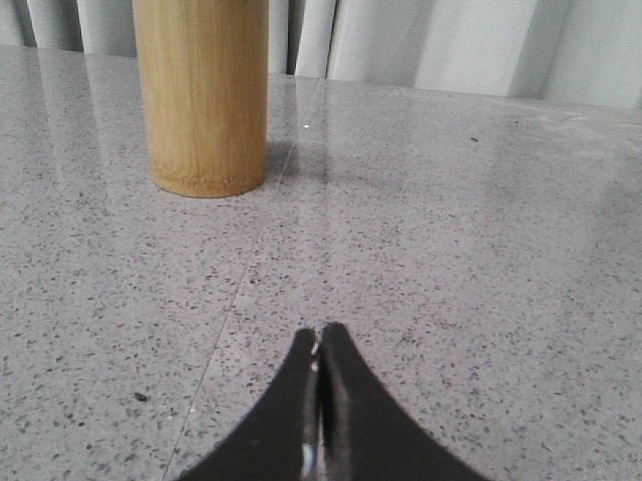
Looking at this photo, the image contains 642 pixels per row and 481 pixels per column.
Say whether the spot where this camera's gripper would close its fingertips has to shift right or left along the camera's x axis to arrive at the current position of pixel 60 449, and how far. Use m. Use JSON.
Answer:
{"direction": "left", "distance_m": 0.087}

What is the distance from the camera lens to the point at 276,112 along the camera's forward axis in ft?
1.641

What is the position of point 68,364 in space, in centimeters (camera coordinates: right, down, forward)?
(-9.6, 5.3, 19.3)

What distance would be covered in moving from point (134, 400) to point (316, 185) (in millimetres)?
208

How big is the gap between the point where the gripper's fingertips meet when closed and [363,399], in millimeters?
37

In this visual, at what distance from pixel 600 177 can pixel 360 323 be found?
297mm

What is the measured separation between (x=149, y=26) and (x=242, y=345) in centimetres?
18.4

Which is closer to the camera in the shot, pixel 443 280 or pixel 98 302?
pixel 98 302

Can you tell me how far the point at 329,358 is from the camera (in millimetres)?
95

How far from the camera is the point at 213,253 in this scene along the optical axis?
0.268 m

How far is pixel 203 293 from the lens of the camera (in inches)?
9.33

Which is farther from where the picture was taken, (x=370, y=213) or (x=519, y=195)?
(x=519, y=195)

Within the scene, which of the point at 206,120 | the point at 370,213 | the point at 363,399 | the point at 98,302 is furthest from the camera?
the point at 370,213

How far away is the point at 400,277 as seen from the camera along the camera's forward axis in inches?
10.33

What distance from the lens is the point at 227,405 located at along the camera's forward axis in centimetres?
18.2

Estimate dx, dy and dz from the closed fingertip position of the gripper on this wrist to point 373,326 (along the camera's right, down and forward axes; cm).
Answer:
(2.3, 1.3, 11.0)

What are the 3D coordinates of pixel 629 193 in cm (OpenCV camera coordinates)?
(24.3, -2.7, 38.8)

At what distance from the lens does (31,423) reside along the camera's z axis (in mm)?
169

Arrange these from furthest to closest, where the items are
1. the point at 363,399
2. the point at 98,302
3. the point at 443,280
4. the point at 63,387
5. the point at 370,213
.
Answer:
the point at 370,213
the point at 443,280
the point at 98,302
the point at 63,387
the point at 363,399

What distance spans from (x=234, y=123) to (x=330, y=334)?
222 millimetres

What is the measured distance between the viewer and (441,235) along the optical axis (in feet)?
1.000

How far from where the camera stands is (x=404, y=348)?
8.49 inches

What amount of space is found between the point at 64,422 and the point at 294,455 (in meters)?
0.139

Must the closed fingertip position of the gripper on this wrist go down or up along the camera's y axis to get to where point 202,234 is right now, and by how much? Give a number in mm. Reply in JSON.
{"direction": "up", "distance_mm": 28}

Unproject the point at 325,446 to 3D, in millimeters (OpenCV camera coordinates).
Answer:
(1, 41, 94)

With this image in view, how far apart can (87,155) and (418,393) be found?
296mm
